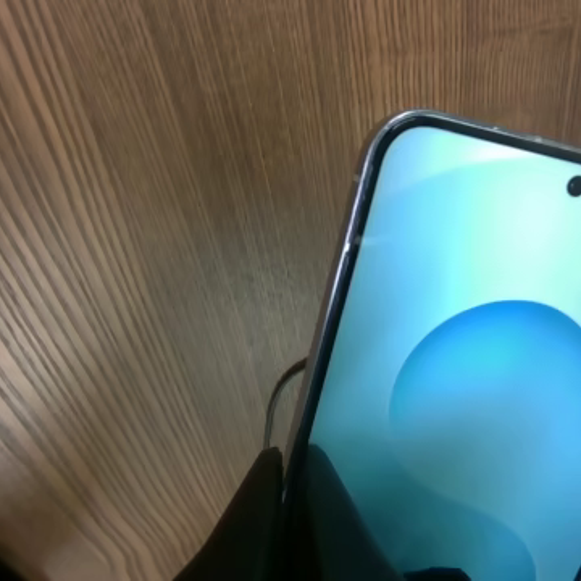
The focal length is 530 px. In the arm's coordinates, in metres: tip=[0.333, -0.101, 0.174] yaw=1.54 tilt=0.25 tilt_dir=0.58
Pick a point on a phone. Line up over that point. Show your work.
Phone: pixel (535, 260)
Going straight down, the gripper lands at: (242, 118)
Gap right in the picture ≈ 0.042 m
Gap up in the picture ≈ 0.035 m, ignoring height (the point only appears below the landing spot because of the viewpoint)
Picture right, in the arm's axes = (cos(yaw), sin(yaw)) = (cos(1.54), sin(1.54)) = (0.031, 1.000)
Picture up, in the arm's axes = (-sin(yaw), cos(yaw)) = (-1.000, 0.031)
Move = gap right · picture right + gap up · picture up = 0.042 · (0.031, 1.000) + 0.035 · (-1.000, 0.031) = (-0.034, 0.043) m
Goal = tip + move = (0.333, -0.101) + (-0.034, 0.043) = (0.299, -0.058) m
Distance to move = √((-0.034)² + 0.043²) = 0.055 m
Already lined up (within 0.02 m)? 0.055 ≥ 0.02, so no
